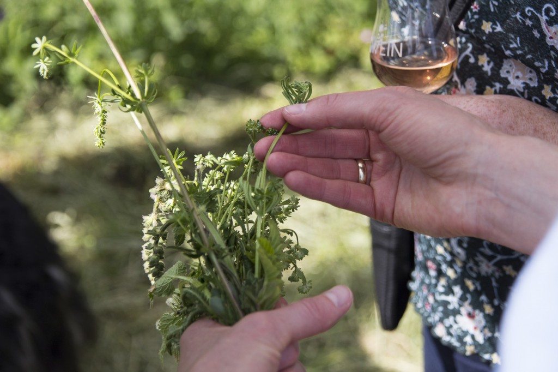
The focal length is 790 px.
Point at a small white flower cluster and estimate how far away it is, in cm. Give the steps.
Pixel: (156, 229)
Edges: (152, 283), (163, 179)
Size in pixels = sqrt((163 - 152)^2 + (283 - 179)^2) = 105 px
Physical size ≈ 8.0 cm
Depth = focal length * physical size / size in pixels = 790 * 8.0 / 105 = 60.2 cm
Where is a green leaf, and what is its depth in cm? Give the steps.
Pixel: (168, 278)
Edges: (156, 295), (183, 262)
Size in pixels = sqrt((183 - 156)^2 + (295 - 262)^2) = 43 px
Physical size ≈ 3.2 cm
Depth = focal length * physical size / size in pixels = 790 * 3.2 / 43 = 58.8 cm
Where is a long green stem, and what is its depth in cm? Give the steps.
Pixel: (261, 185)
Edges: (254, 275), (285, 123)
Size in pixels = sqrt((285 - 254)^2 + (275 - 123)^2) = 155 px
Physical size ≈ 12.3 cm
Depth = focal length * physical size / size in pixels = 790 * 12.3 / 155 = 62.7 cm
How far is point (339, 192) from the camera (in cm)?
72.6
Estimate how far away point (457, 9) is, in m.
0.733
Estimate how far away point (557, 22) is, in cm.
65.5
